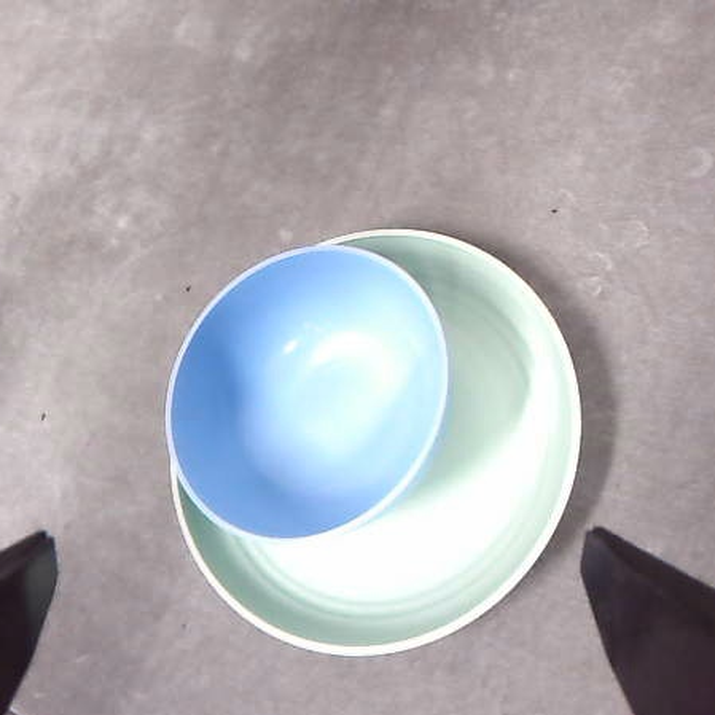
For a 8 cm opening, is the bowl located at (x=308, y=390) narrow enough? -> nope
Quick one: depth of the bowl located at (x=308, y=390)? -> about 37.3 cm
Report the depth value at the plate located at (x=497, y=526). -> about 31.3 cm
